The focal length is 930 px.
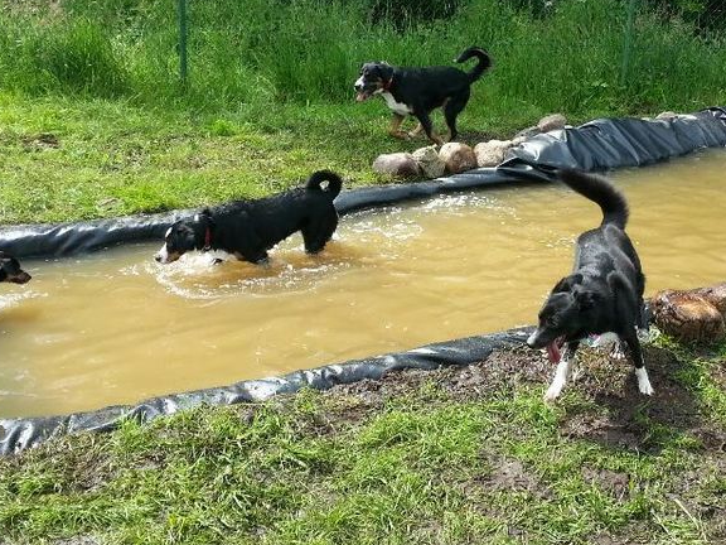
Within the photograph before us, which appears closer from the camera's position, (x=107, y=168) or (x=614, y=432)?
(x=614, y=432)

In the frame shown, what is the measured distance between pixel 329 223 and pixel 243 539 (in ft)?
10.8

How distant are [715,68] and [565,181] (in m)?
7.58

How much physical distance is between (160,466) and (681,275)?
3956 millimetres

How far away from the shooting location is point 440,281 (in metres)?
6.26

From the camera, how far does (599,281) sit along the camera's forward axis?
423cm

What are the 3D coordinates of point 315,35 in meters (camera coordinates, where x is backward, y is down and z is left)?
(-10.85, -2.78, 0.55)

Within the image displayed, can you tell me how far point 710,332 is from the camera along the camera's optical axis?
4.97m

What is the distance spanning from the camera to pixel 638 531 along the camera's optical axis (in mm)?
3587

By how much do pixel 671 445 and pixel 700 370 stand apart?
31.1 inches

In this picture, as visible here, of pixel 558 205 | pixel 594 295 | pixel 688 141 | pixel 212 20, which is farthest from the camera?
pixel 212 20

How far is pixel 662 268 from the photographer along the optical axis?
6509 mm

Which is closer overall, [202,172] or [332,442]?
[332,442]

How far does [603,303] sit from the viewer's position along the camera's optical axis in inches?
163

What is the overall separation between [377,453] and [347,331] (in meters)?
1.59

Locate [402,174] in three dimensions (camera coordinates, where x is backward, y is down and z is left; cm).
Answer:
(-820, -87, -35)

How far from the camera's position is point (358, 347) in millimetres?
5404

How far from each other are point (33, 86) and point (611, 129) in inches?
246

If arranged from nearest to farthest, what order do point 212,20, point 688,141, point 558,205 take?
point 558,205, point 688,141, point 212,20

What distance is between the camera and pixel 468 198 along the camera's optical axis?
7.94 m

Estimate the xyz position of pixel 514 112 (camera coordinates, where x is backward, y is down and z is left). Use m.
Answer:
(-10.39, -1.82, -1.73)

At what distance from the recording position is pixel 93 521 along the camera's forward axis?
12.2 ft

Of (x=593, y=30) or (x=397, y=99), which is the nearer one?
(x=397, y=99)
